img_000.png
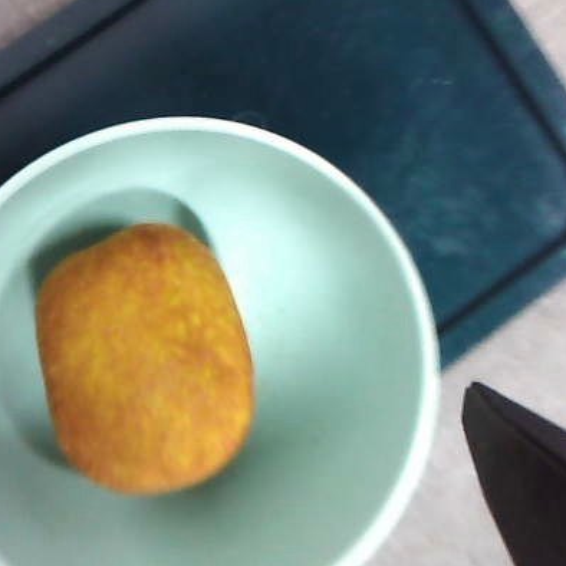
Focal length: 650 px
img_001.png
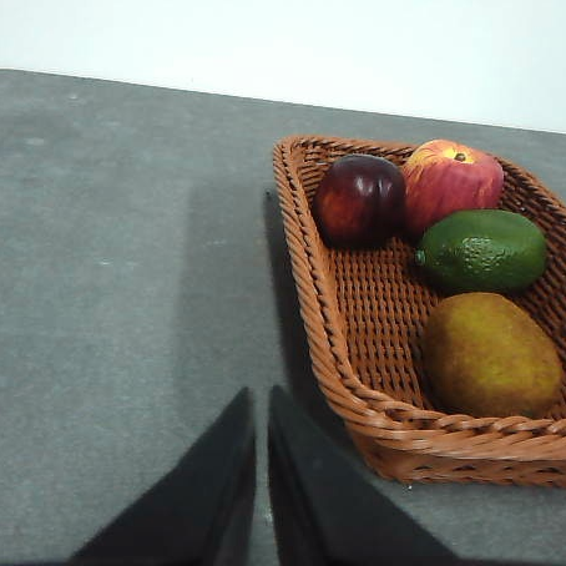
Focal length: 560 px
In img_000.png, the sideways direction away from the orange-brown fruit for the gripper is right.
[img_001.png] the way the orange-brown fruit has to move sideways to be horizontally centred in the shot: left.
